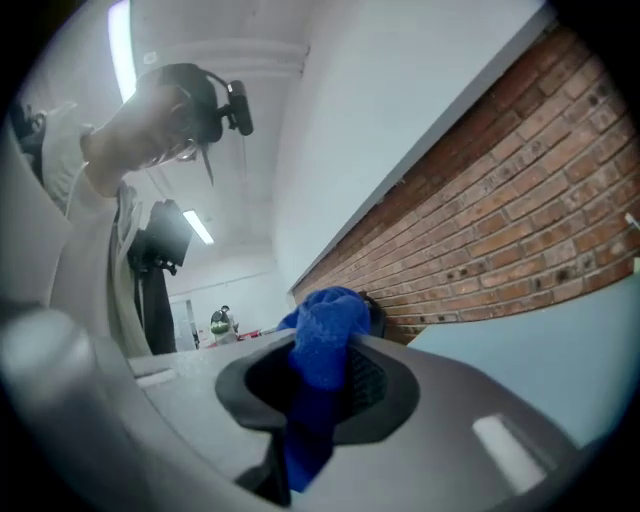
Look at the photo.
- What is the distance between the camera and the cloth at (322, 341)?
[A] 12.2 centimetres
[B] 19.0 centimetres
[C] 7.9 centimetres
[D] 29.5 centimetres
- C
- Quick check: how far is point (219, 221) from the cloth at (322, 341)?
[A] 323.5 centimetres
[B] 147.1 centimetres
[C] 30.4 centimetres
[D] 66.9 centimetres
- A
- Find the real distance, not the image one, between point (423, 333) and point (262, 166).
[A] 1087.2 centimetres
[B] 400.6 centimetres
[C] 660.0 centimetres
[D] 243.2 centimetres
- D
- depth from camera for point (349, 196)
[A] 8.8 centimetres
[B] 18.0 centimetres
[C] 76.1 centimetres
[D] 37.0 centimetres
- C
